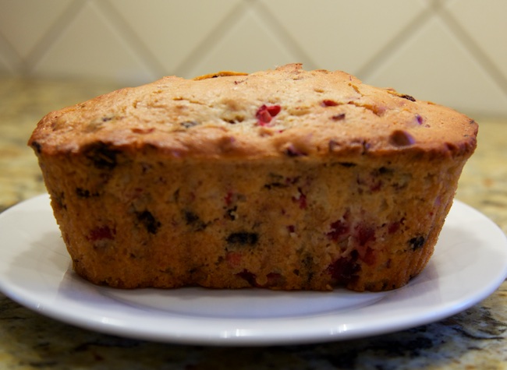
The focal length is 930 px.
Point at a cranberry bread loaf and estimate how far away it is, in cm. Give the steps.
Position in the image: (253, 182)
Edges: (47, 185), (456, 179)
Span in the image = sqrt((456 - 47)**2 + (185 - 179)**2) = 409 px
True span ~ 15.8 cm
Depth = focal length * true span / span in the image = 930 * 15.8 / 409 = 35.9 cm
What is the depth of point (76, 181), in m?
0.356
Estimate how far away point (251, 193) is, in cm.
35.5
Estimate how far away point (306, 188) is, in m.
0.355
